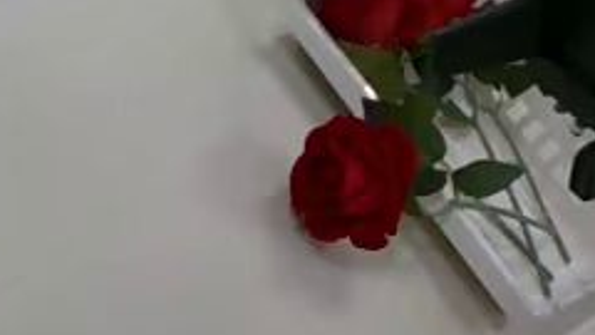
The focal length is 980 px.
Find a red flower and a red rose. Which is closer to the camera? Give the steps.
Red flower: pixel (412, 6), depth ≈ 82.8 cm
Red rose: pixel (363, 182), depth ≈ 64.3 cm
Depths: 64.3 < 82.8
Closer to the camera: red rose
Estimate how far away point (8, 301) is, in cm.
48.7
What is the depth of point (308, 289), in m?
0.649
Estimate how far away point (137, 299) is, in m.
0.544
